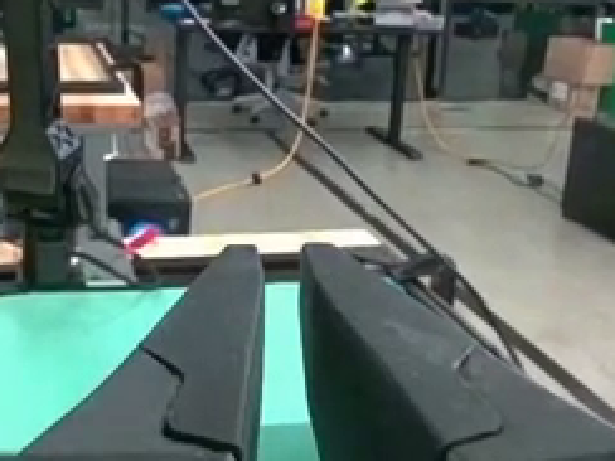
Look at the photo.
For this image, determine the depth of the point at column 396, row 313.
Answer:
about 8.5 cm
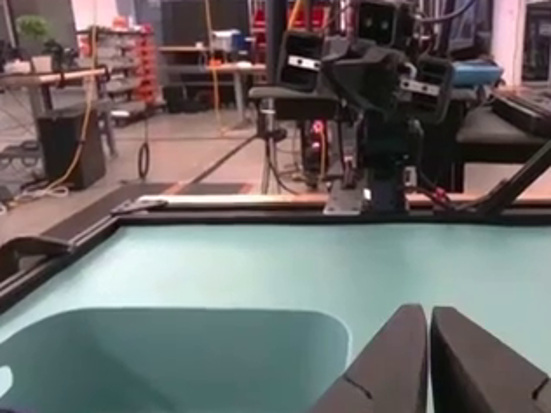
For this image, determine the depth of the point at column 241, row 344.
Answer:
about 40.8 cm
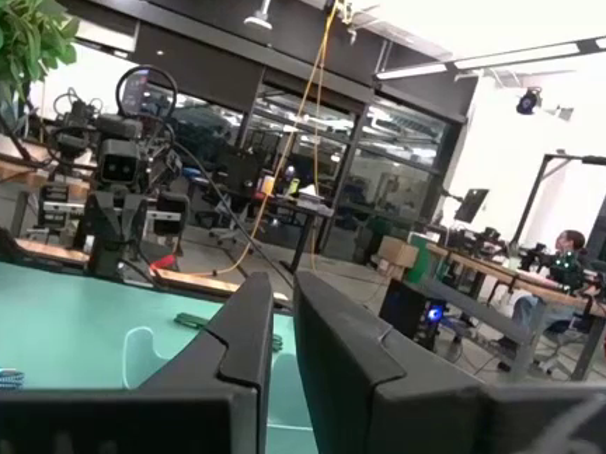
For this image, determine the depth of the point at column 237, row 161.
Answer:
about 374.1 cm
